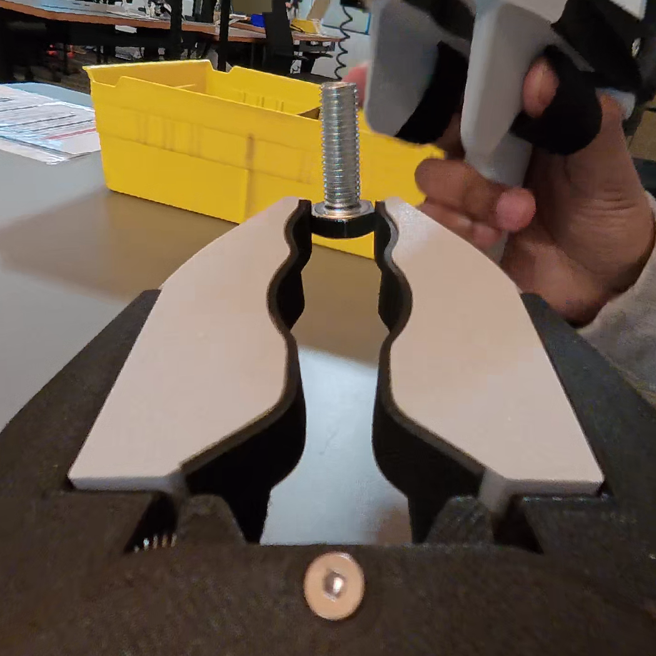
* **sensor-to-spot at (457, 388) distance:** 7.8 cm.
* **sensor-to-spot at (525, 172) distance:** 20.7 cm.
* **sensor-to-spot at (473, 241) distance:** 20.3 cm.
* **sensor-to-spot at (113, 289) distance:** 31.4 cm.
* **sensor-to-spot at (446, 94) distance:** 19.6 cm.
